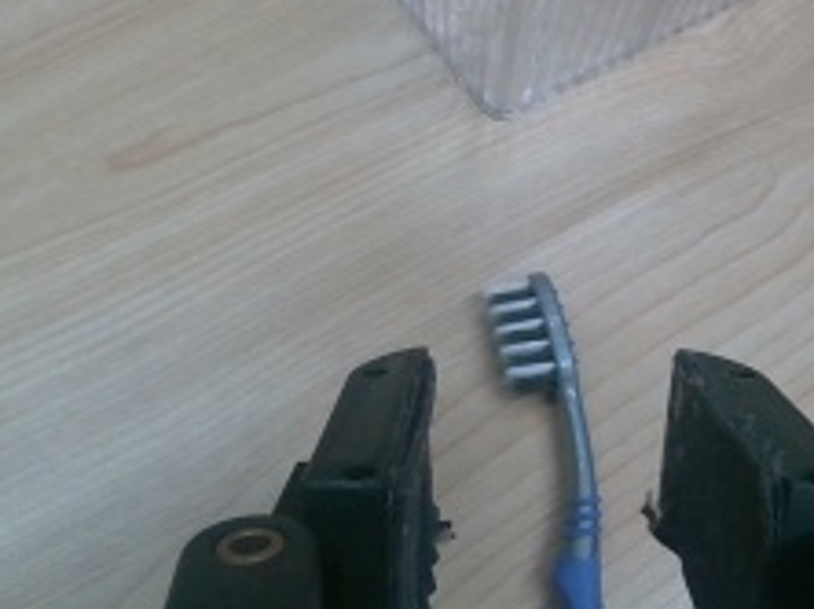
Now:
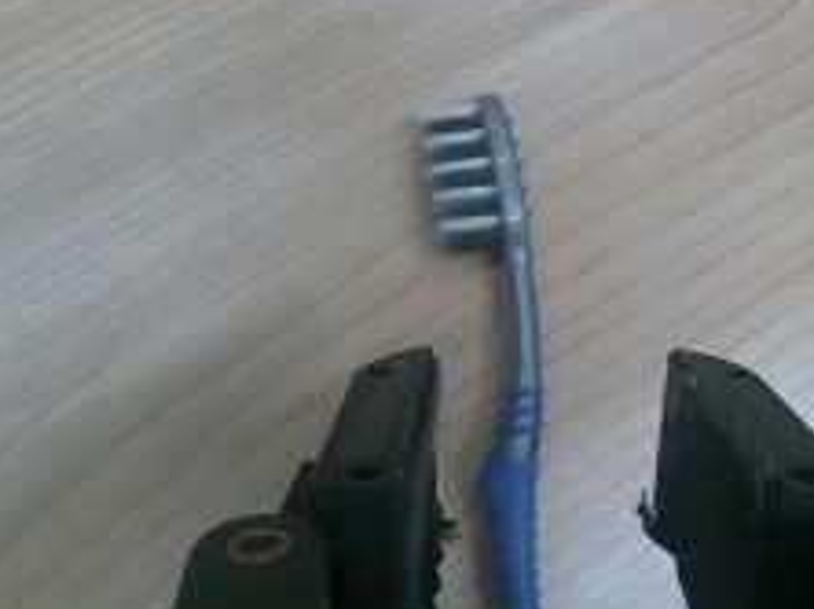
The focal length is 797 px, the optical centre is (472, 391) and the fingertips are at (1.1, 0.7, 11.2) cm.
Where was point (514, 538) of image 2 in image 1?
out of view
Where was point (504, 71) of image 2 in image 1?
[546, 256]
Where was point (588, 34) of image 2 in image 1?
[609, 226]
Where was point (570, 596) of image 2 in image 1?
out of view
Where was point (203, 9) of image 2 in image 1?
[316, 223]
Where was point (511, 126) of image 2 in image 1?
[557, 295]
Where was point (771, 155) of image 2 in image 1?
[765, 307]
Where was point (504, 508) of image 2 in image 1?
[575, 598]
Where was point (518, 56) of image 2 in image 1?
[556, 245]
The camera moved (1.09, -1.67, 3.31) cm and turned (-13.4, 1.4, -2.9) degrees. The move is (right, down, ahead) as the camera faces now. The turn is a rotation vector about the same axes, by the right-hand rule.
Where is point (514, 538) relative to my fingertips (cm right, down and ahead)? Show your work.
In image 1: out of view, so can't triangulate
Depth ≈ 14.7 cm
Right of the camera = (x - centre x) × depth / focal length = (514 - 472) × 14.7 / 797 = 0.8 cm
Down from the camera = (y - centre y) × depth / focal length = (538 - 391) × 14.7 / 797 = 2.7 cm
Offset = (right, down, depth) - fingertips = (0.8, 2.7, 14.7) - (1.1, 0.7, 11.2) = (-0.3, 2.0, 3.5) cm
Is that point where the fingertips would close? no
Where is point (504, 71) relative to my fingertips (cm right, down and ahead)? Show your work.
In image 1: (546, 256)
Lens distortion: small
With the camera's turn undone = (546, 256) rotated by (13.4, -1.4, 2.9) degrees = (543, 57)
Disparity in x = 543 - 504 = 39 px
Pixels from centre = 543 - 472 = 71 px
Depth = (focal length × move right - pixels from centre × move ahead) / disparity = (797 × 1.09 - 71 × 3.31) / 39 = (868.73 - 235.01) / 39 = 633.72 / 39 = 16.2 cm
Right of the camera = (x - centre x) × depth / focal length = (504 - 472) × 16.2 / 797 = 0.7 cm
Down from the camera = (y - centre y) × depth / focal length = (71 - 391) × 16.2 / 797 = -6.5 cm
Offset = (right, down, depth) - fingertips = (0.7, -6.5, 16.2) - (1.1, 0.7, 11.2) = (-0.4, -7.2, 5.0) cm
Is that point where the fingertips would close? no
